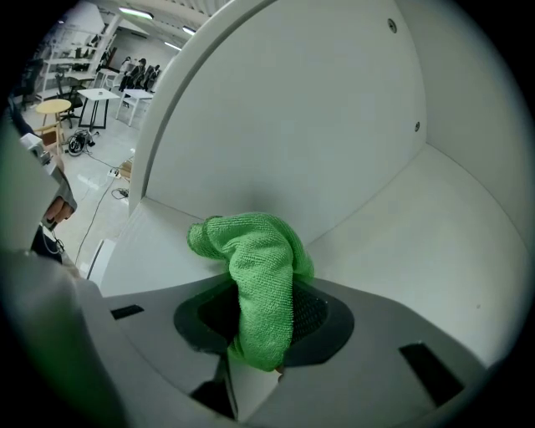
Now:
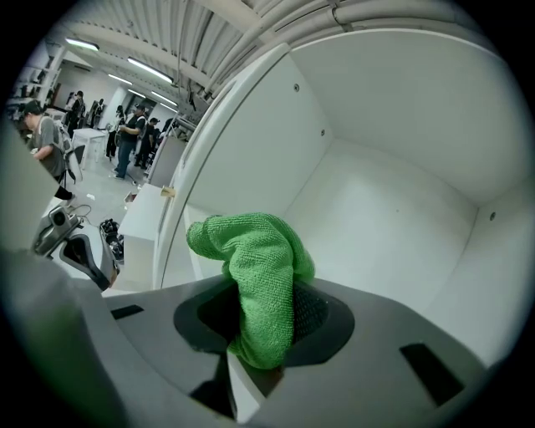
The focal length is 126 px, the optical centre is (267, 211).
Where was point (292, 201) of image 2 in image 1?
[335, 225]
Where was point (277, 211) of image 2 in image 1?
[308, 234]
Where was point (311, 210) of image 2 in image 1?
[362, 251]
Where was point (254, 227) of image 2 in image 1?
moved
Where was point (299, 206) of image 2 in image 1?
[344, 237]
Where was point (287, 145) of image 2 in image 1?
[364, 123]
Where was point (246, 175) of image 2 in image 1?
[260, 165]
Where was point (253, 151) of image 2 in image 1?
[287, 112]
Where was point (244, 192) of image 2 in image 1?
[253, 198]
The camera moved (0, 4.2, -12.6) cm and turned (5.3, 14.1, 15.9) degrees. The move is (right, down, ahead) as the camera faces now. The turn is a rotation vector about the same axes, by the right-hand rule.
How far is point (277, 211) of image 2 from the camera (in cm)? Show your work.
In image 1: (308, 234)
Lens distortion: small
Corrected for the turn = (308, 234) rotated by (-5.3, -14.1, -15.9) degrees = (282, 237)
Shift in y = 237 - 211 = 26 px
Pixels from centre = 237 - 211 = 26 px
Depth = (focal length * move down - pixels from centre * move ahead) / shift = (126 * 4.2 - 26 * (-12.6)) / 26 = (529.2 - (-327.6)) / 26 = 856.8 / 26 = 33.0 cm
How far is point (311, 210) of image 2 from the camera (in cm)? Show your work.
In image 1: (362, 251)
Lens distortion: too large to triangulate
Depth by eye ≈ 30.5 cm
